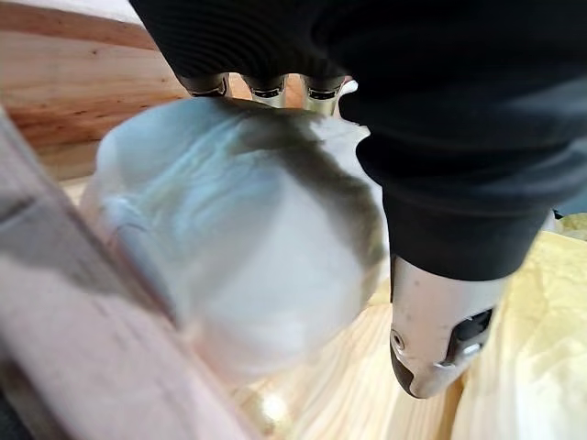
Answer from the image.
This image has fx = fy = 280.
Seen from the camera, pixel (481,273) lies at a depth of 2.9 in.
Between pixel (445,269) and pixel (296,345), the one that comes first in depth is pixel (445,269).
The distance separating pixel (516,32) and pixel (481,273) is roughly 2.2 in.
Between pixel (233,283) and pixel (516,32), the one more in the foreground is pixel (516,32).
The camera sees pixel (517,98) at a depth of 1.8 in.
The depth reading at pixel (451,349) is 3.6 in.
